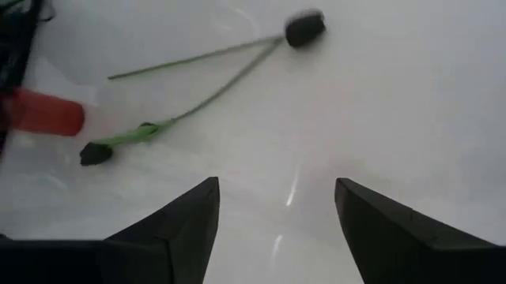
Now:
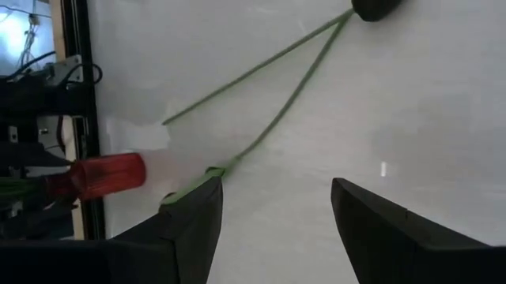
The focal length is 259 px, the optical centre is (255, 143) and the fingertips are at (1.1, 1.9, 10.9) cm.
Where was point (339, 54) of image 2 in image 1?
[269, 66]
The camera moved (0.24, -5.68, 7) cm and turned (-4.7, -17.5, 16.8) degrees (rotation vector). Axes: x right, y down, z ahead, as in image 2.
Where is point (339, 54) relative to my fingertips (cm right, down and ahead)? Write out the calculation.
Same point in image 1: (269, 66)
Lens distortion: small
With the camera's turn undone = (269, 66) rotated by (4.7, 17.5, -16.8) degrees = (324, 25)
Parallax in y = 25 − 54 = -29 px
Pixels from centre = 25 − 143 = -118 px
Depth = (focal length × move down − pixels from centre × move ahead) / parallax = (259 × (-5.68) − (-118) × 7) / (-29) = (-1471.12 − (-826)) / (-29) = -645.12 / (-29) = 22.2 cm
Right of the camera = (x − centre x) × depth / focal length = (339 − 255) × 22.2 / 259 = 7.2 cm
Down from the camera = (y − centre y) × depth / focal length = (54 − 143) × 22.2 / 259 = -7.6 cm
Offset = (right, down, depth) − fingertips = (7.2, -7.6, 22.2) − (1.1, 1.9, 10.9) = (6.1, -9.5, 11.3) cm
Would the fingertips close on that exact spot? no
